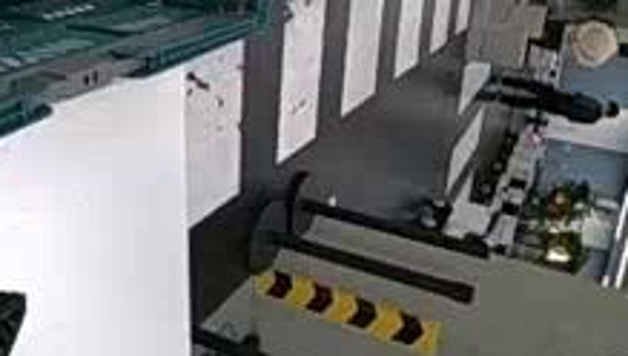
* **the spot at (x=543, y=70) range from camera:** 1348.1cm.
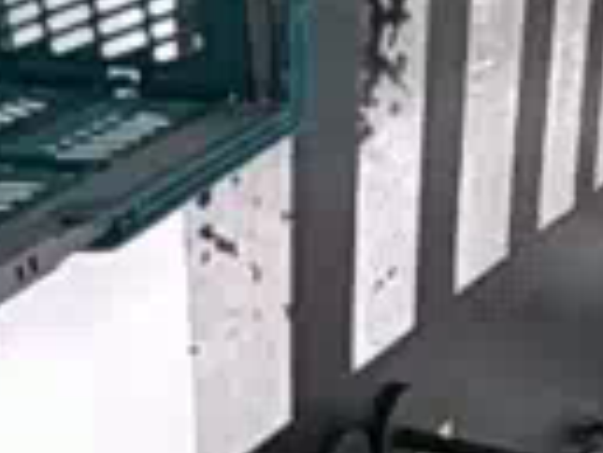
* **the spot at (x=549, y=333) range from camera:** 455.2cm.
